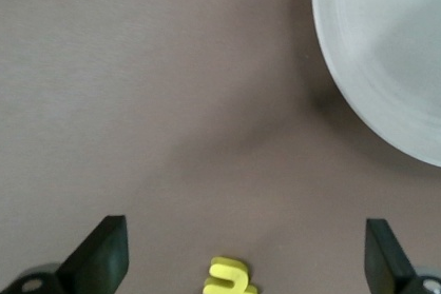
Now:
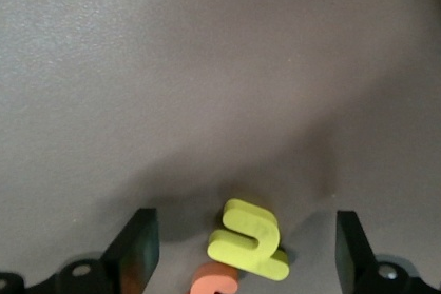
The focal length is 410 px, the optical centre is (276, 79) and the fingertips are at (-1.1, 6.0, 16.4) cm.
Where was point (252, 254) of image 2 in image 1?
[232, 291]
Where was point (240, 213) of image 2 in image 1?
[220, 266]
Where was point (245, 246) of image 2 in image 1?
[226, 286]
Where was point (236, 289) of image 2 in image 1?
out of view
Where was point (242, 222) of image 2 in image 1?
[222, 272]
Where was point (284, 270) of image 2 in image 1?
out of view
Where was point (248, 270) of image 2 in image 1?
out of view
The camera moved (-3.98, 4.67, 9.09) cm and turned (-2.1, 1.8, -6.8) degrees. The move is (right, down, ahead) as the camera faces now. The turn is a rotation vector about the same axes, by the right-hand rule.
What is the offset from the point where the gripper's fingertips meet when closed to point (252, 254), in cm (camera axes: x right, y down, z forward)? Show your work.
Same point in image 1: (232, 291)
Lens distortion: small
Without the rotation = (232, 291) rotated by (2.1, -1.8, 6.8) degrees = (196, 266)
Parallax in x = 196 - 252 = -56 px
Pixels from centre = 196 - 276 = -80 px
Depth = (focal length * move right - pixels from centre * move ahead) / parallax = (410 * (-3.98) - (-80) * 9.09) / (-56) = (-1631.8 - (-727.2)) / (-56) = -904.6 / (-56) = 16.2 cm
Right of the camera = (x - centre x) * depth / focal length = (252 - 276) * 16.2 / 410 = -0.9 cm
Down from the camera = (y - centre y) * depth / focal length = (254 - 79) * 16.2 / 410 = 6.9 cm
From the fingertips = (right, down, depth) - fingertips = (-0.9, 6.9, 16.2) - (-1.1, 6.0, 16.4) = (0.2, 0.9, -0.2) cm
Between the fingers? yes
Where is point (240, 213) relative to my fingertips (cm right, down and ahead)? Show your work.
Same point in image 1: (220, 266)
Lens distortion: small
Without the rotation = (220, 266) rotated by (2.1, -1.8, 6.8) degrees = (187, 241)
Parallax in x = 187 - 240 = -53 px
Pixels from centre = 187 - 276 = -89 px
Depth = (focal length * move right - pixels from centre * move ahead) / parallax = (410 * (-3.98) - (-89) * 9.09) / (-53) = (-1631.8 - (-809.01)) / (-53) = -822.79 / (-53) = 15.5 cm
Right of the camera = (x - centre x) * depth / focal length = (240 - 276) * 15.5 / 410 = -1.4 cm
Down from the camera = (y - centre y) * depth / focal length = (213 - 79) * 15.5 / 410 = 5.1 cm
From the fingertips = (right, down, depth) - fingertips = (-1.4, 5.1, 15.5) - (-1.1, 6.0, 16.4) = (-0.3, -0.9, -0.9) cm
Between the fingers? yes
